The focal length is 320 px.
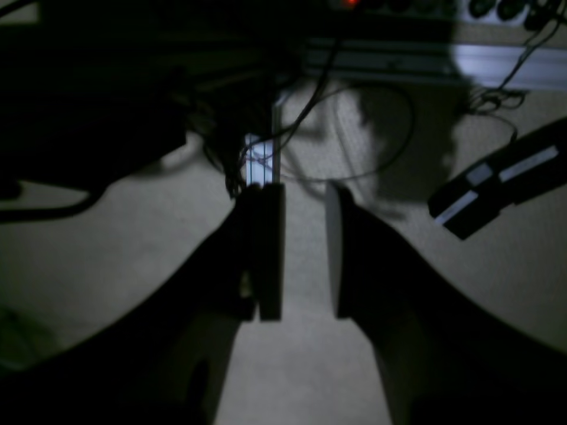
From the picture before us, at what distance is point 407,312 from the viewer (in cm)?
6.5

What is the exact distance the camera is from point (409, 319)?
6.4 centimetres

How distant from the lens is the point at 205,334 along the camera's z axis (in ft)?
0.23

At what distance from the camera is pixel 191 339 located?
0.06 metres

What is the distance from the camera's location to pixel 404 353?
0.07m

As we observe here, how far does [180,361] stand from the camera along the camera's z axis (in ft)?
0.20

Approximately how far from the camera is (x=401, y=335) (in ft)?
0.23
